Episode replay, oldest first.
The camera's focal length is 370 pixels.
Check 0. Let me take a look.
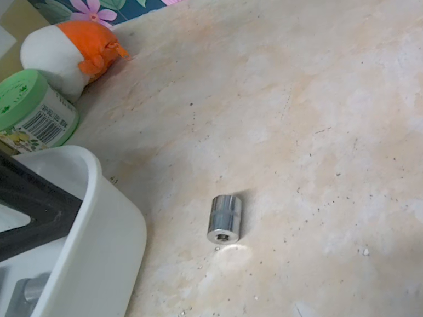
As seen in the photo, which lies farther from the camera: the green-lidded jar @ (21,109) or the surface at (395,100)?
green-lidded jar @ (21,109)
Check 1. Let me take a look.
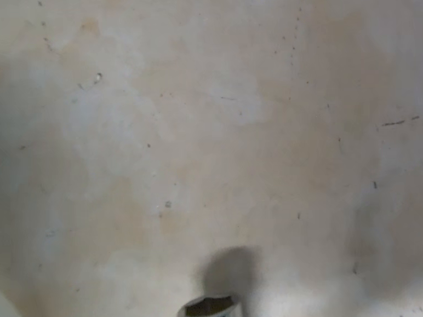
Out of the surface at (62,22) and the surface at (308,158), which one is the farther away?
surface at (62,22)
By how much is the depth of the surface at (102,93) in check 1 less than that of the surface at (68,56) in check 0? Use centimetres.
29.0
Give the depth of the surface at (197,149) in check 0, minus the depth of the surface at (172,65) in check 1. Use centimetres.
18.3
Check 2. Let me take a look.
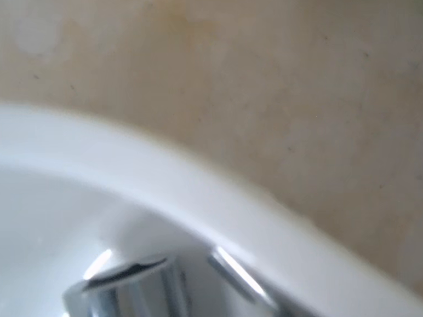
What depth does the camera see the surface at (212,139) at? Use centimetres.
10.2
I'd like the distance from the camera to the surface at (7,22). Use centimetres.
11.7
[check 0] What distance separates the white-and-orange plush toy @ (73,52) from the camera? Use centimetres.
43.9
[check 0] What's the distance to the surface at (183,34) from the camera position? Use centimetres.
45.8
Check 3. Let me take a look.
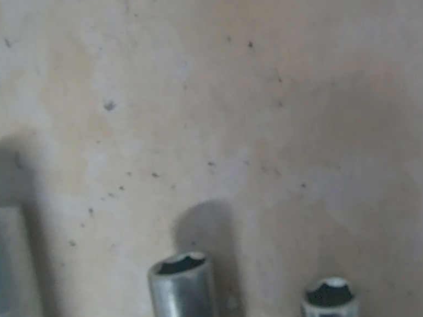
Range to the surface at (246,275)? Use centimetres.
9.8
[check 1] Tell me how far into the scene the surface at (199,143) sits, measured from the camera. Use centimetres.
13.6
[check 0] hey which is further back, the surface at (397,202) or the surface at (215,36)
surface at (215,36)
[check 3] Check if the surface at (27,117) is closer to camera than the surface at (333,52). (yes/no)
No
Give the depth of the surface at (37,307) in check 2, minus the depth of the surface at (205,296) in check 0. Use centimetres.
-12.3
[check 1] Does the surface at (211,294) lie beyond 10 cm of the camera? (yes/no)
Yes
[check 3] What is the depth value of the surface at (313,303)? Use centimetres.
8.1
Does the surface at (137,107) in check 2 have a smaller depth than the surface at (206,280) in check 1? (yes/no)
Yes
